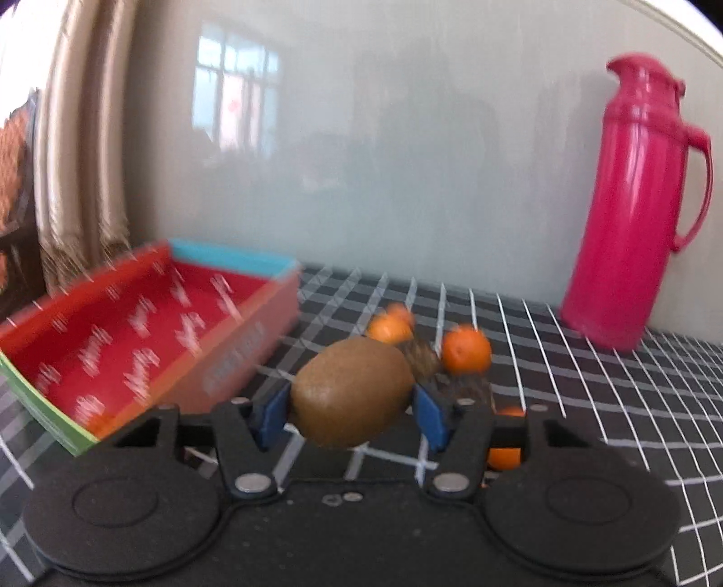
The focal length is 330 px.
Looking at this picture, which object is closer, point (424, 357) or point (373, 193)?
point (424, 357)

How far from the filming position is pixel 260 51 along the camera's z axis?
396 millimetres

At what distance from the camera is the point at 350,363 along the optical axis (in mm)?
116

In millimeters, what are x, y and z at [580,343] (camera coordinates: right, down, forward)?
(275, 43, 340)

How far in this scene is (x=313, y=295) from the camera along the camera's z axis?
0.388 metres

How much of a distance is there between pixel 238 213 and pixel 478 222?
0.372 m

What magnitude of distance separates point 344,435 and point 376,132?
1.384 ft

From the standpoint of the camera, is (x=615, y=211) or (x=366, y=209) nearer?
(x=615, y=211)

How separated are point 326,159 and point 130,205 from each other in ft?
1.439

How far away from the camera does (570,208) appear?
1.274 ft

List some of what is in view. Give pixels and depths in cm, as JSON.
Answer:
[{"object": "red-lined cardboard box", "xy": [136, 334], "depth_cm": 26.8}, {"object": "kiwi", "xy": [355, 391], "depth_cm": 11.0}, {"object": "pink thermos jug", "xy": [633, 208], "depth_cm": 27.6}]

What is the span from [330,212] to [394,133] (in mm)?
149

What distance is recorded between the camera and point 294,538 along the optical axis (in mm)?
43

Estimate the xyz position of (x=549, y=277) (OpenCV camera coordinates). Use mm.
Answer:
(286, -44, 434)

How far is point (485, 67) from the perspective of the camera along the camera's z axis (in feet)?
1.120

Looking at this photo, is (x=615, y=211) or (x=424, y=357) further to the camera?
(x=615, y=211)

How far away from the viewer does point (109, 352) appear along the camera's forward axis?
0.783 feet

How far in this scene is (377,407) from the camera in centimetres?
11.1
